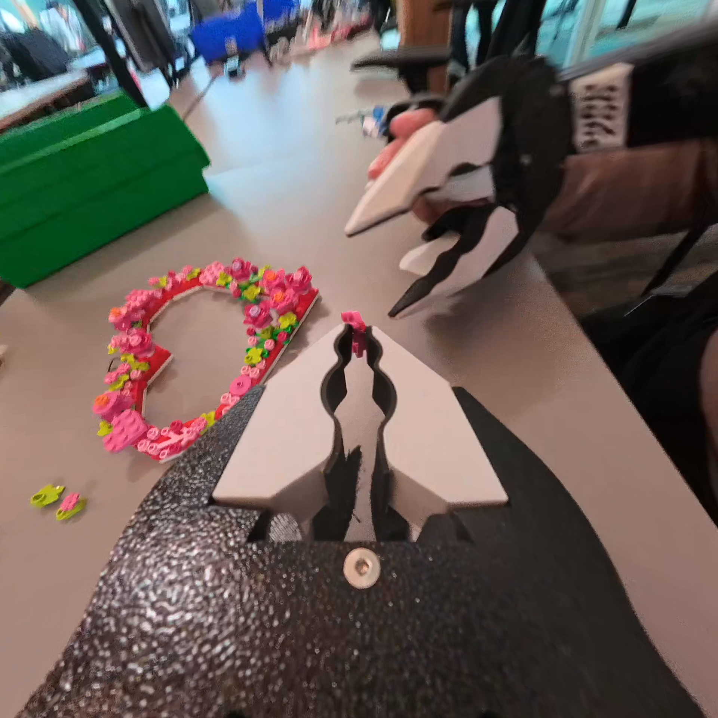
**Question:** From where this photo was taken, how far away is the spot at 318,565? Answer in centimeters. Number only.
**Answer:** 5.0

**Question:** Looking at this photo, what's the depth of the spot at 605,314? Answer in centimeters. Number only.
**Answer:** 44.4

**Question:** Depth of the spot at 127,83 from the viewer? Answer in centimeters. Number only.
**Answer:** 104.9

**Question:** How far is the spot at 605,314 to the spot at 308,20? Answer in centimeters. Number only.
**Answer:** 158.5

**Question:** What distance separates the spot at 666,572 from the camera? Answer in centimeters. Number only.
**Answer:** 12.7

